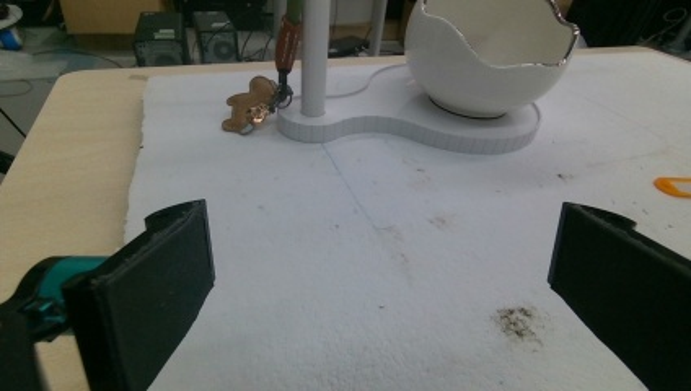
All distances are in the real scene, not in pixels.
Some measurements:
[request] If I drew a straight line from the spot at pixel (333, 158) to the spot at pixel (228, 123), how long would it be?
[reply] Roughly 92 mm.
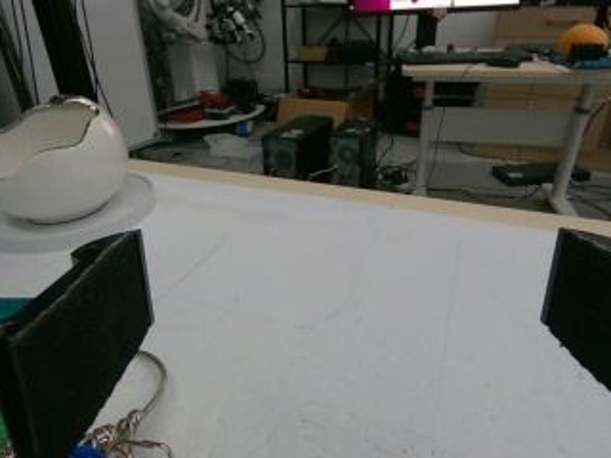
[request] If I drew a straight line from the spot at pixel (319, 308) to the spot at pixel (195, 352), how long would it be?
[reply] Roughly 88 mm.
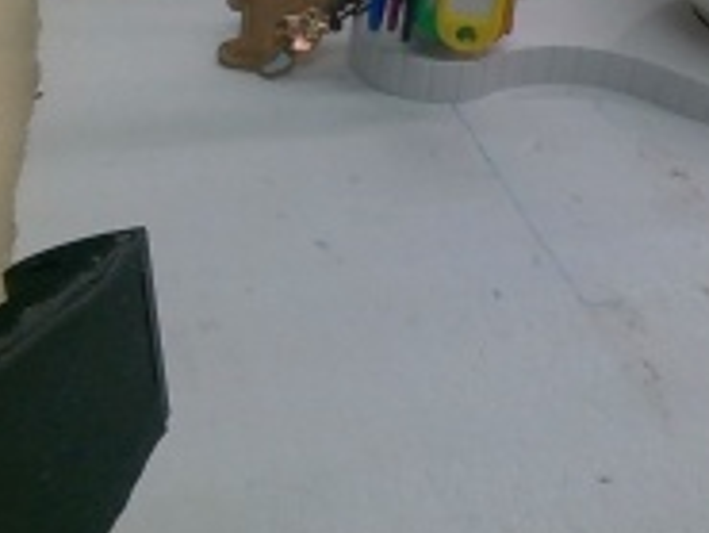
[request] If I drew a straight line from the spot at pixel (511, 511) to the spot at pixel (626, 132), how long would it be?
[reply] Roughly 157 mm.
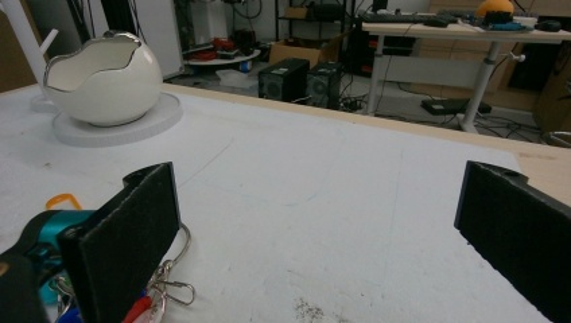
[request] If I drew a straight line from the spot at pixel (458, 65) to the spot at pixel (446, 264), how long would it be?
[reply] Roughly 1570 mm.
